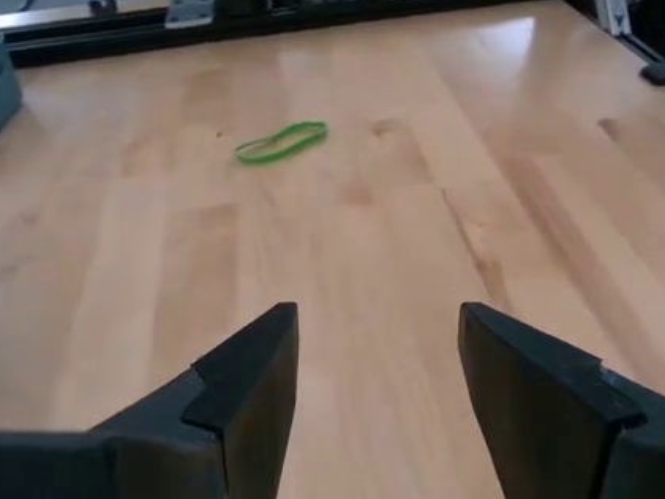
How far from the camera would you say the point at (242, 163) is, in centimetres? Leave out the unit. -> 39.0
Verify: the point at (337, 322) has smaller depth from the camera than the point at (105, 139). Reply YES or NO. -> YES
the depth at the point at (582, 439), in centimetres? Leave out the unit. -> 6.4
the camera and the point at (499, 455) less than 21cm apart? Reply YES or NO. -> YES
Depth estimate for the point at (395, 111), please. Report lengths in centimetres. Leave out the unit. -> 42.6
need distance the point at (242, 163) to the point at (105, 139)
Report lengths in centimetres. Leave out the unit. -> 13.2
